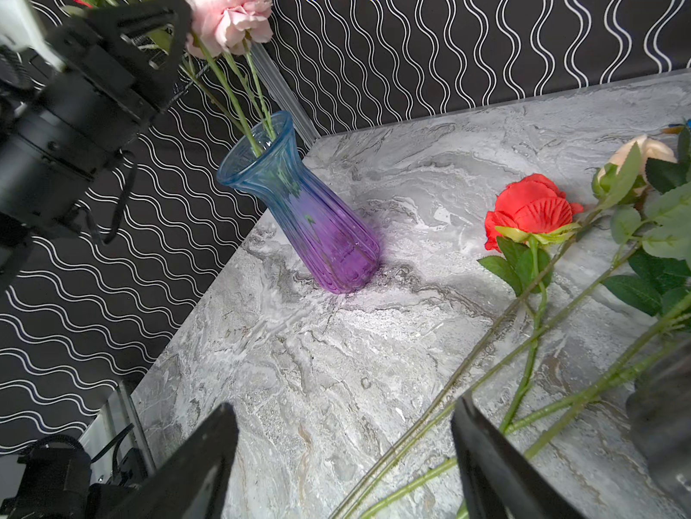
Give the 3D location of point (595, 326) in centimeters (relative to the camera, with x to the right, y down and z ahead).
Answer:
(21.5, 5.4, 25.2)

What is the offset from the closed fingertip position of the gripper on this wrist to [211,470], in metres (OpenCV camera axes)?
(-0.034, 0.004, -0.018)

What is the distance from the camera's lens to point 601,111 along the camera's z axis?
365 mm

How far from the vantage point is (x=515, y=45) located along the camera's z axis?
1.423ft

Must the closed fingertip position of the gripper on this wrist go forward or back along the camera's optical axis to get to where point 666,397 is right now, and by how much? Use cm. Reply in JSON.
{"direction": "forward", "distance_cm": 6.6}

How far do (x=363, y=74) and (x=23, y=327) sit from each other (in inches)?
30.56

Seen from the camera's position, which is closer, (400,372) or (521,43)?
(400,372)

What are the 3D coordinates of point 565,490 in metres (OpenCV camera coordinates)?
(0.156, 0.153, 0.210)

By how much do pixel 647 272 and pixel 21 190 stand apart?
1.590 feet

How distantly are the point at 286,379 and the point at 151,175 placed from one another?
1.627 feet

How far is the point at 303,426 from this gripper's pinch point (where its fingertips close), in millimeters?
286

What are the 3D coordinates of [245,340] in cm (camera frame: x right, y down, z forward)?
(-16.6, 12.5, 48.4)

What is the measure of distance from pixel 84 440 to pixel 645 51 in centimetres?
108.0

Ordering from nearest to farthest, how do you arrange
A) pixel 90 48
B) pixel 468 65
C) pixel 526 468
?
1. pixel 526 468
2. pixel 90 48
3. pixel 468 65

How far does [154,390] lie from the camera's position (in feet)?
1.78

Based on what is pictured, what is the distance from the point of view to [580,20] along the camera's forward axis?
0.38 meters

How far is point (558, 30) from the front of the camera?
0.40m

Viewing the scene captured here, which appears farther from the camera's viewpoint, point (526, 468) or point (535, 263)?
point (535, 263)

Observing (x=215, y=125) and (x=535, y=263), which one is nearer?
(x=535, y=263)

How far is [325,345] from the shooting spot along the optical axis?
1.281 feet

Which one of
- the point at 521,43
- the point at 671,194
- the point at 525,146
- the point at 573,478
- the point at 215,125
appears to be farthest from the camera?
the point at 215,125

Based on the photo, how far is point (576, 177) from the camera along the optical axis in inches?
13.23

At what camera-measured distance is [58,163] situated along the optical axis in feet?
0.68

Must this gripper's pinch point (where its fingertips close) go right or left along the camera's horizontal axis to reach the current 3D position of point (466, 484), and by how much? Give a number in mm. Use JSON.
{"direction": "right", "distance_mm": 38}

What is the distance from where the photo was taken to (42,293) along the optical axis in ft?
1.67

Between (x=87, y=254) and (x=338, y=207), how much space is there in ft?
1.70

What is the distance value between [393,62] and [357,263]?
41.6 cm
